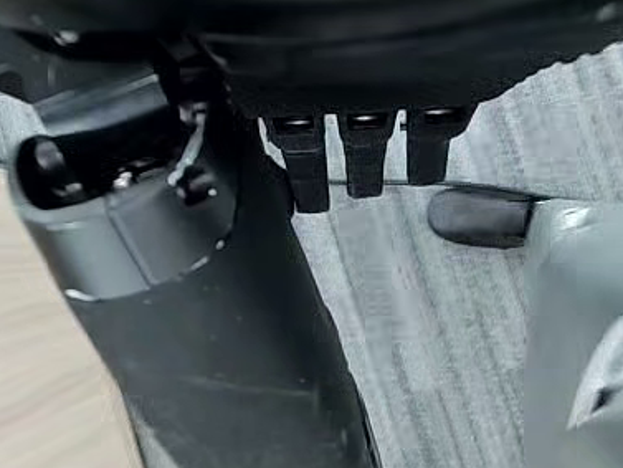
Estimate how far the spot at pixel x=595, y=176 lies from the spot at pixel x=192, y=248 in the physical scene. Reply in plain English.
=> The spot at pixel x=192, y=248 and the spot at pixel x=595, y=176 sit about 23.4 inches from each other.
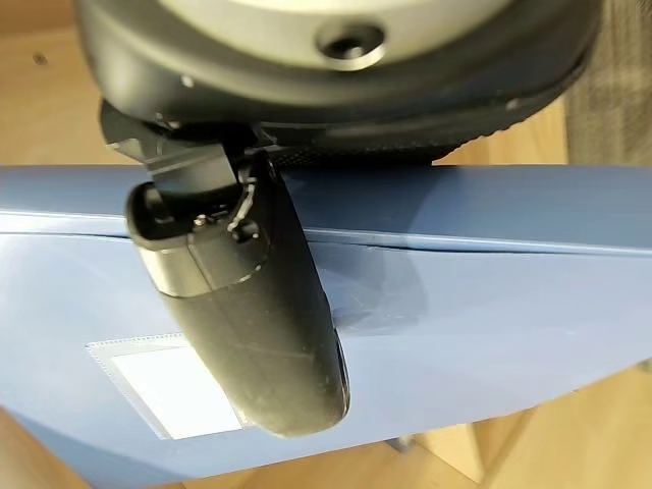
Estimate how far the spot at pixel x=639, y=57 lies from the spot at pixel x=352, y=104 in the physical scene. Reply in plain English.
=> The spot at pixel x=352, y=104 and the spot at pixel x=639, y=57 sit about 25.6 inches from each other.
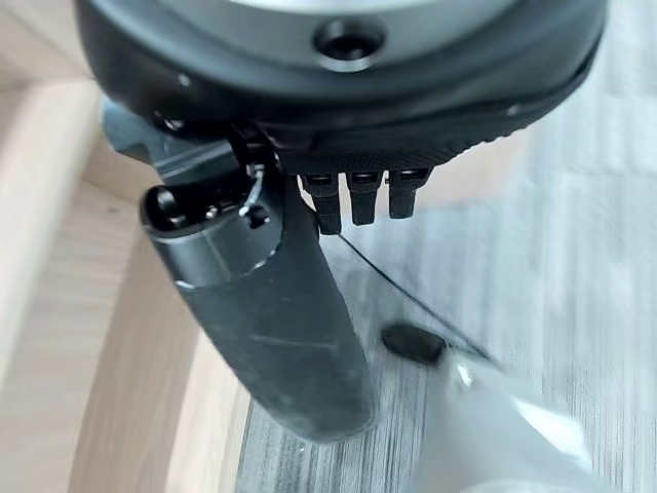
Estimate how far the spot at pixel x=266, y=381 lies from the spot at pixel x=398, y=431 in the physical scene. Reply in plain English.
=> The spot at pixel x=398, y=431 and the spot at pixel x=266, y=381 sit about 21.9 inches from each other.
